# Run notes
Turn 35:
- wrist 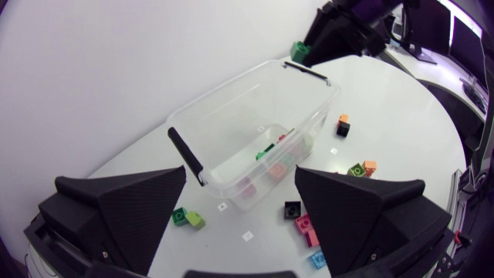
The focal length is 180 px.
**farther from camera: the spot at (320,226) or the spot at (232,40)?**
The spot at (232,40).

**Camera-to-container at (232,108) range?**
372 mm.

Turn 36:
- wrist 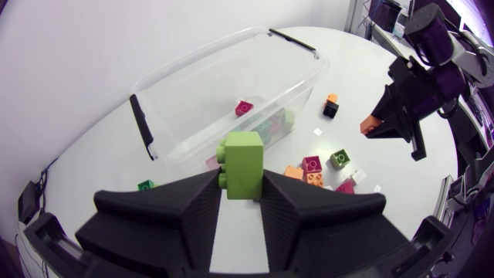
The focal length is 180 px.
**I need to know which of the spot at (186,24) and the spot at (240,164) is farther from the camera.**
The spot at (186,24).

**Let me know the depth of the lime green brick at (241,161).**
92 mm.

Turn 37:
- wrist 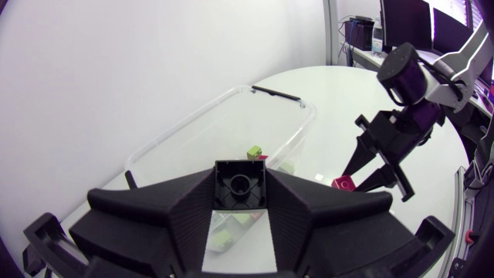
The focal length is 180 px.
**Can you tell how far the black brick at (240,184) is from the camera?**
99 mm.

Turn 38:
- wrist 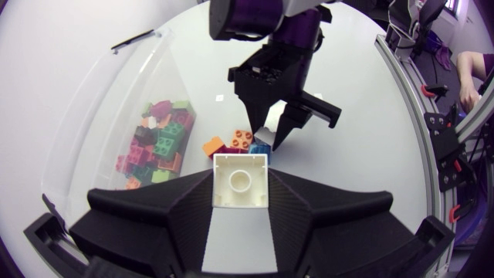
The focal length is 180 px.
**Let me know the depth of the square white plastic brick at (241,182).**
100 mm.

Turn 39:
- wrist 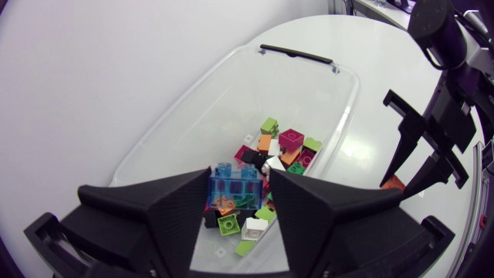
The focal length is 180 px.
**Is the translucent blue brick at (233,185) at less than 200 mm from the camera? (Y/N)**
Y.

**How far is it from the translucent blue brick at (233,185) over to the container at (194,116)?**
162 mm.

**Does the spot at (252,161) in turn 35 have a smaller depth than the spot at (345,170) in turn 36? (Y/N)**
N.

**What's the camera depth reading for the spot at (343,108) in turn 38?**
285 mm.

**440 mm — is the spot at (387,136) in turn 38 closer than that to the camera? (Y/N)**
Y.

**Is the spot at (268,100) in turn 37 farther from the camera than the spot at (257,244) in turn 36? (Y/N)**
Y.

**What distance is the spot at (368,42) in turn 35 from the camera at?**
120 mm.

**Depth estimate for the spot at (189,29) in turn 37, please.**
502 mm.

